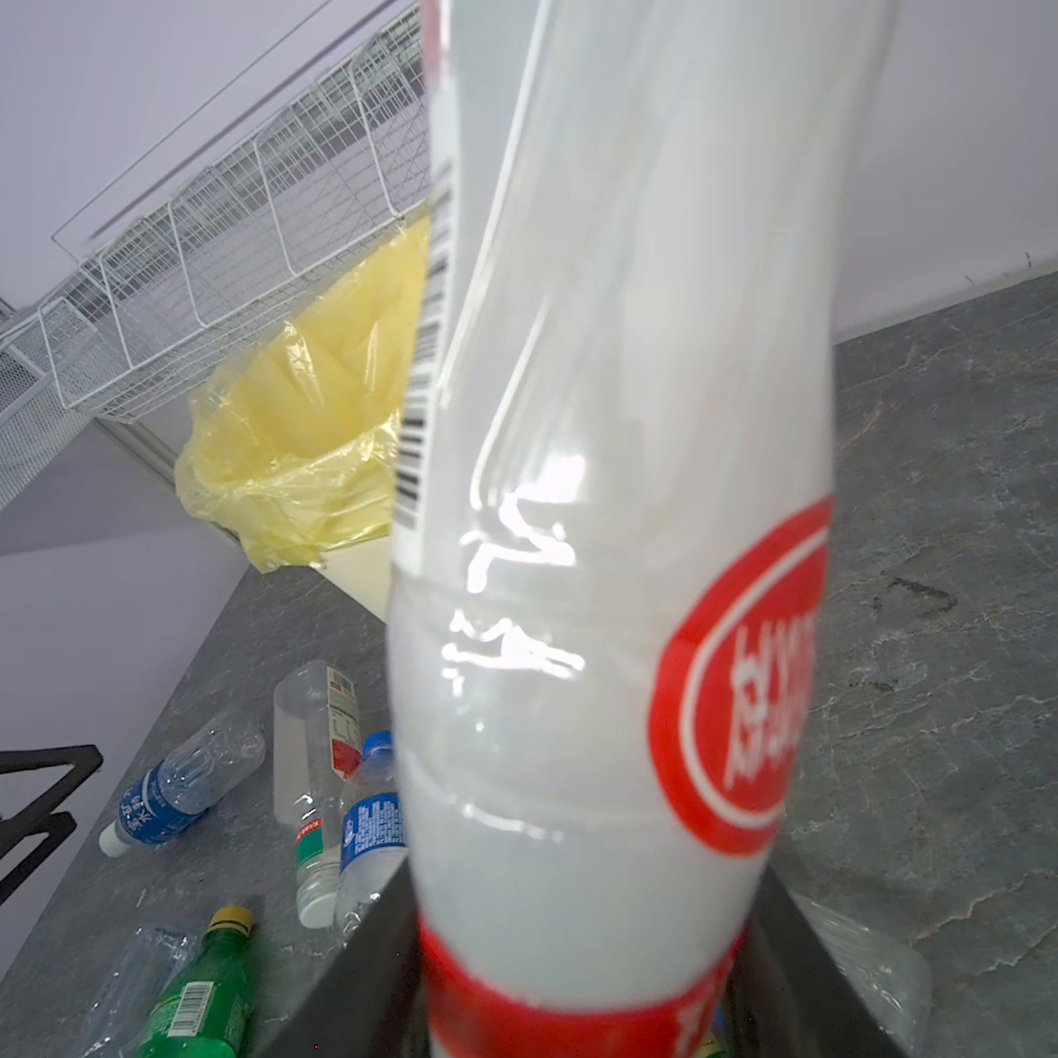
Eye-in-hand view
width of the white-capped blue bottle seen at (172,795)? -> To grasp the white-capped blue bottle seen at (172,795), the gripper must open about 6.3 centimeters.
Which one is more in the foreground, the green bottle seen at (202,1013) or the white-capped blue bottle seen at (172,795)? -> Between the green bottle seen at (202,1013) and the white-capped blue bottle seen at (172,795), the one that comes first in depth is the green bottle.
